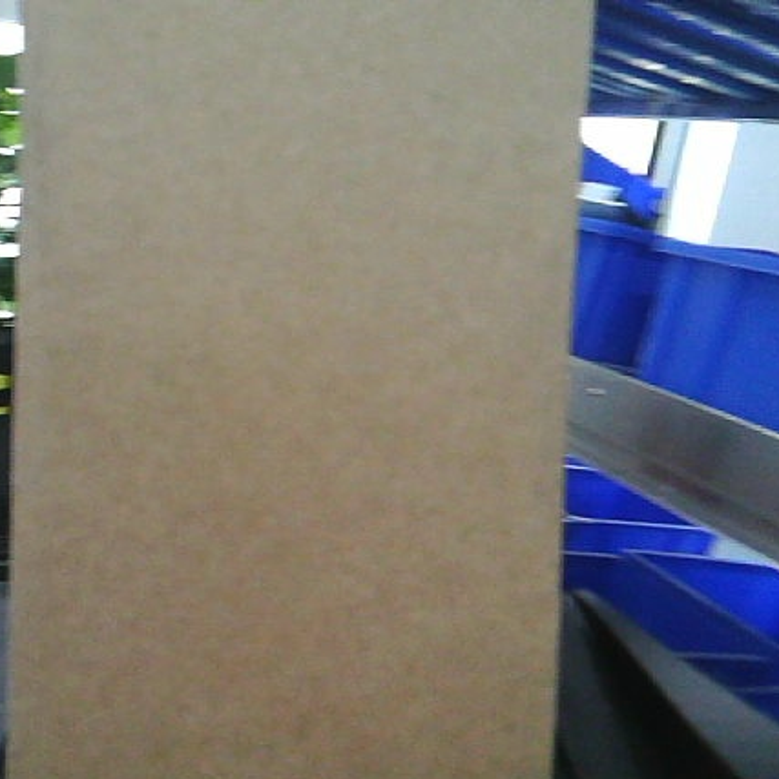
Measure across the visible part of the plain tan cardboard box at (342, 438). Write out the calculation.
Actual span ~ 4.9 cm
Edge pixels: (16, 431), (563, 443)
Apparent span = sqrt((563 - 16)**2 + (443 - 431)**2) = 547 px
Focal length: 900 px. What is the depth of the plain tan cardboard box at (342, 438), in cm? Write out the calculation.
Distance = focal length * actual span / apparent span = 900 * 4.9 / 547 = 8.1 cm
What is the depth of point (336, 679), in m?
0.081
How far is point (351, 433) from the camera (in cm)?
8.5
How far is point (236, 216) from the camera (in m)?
0.083
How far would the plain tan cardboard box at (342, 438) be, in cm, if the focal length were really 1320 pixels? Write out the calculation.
Distance = focal length * actual span / apparent span = 1320 * 4.9 / 547 = 11.8 cm
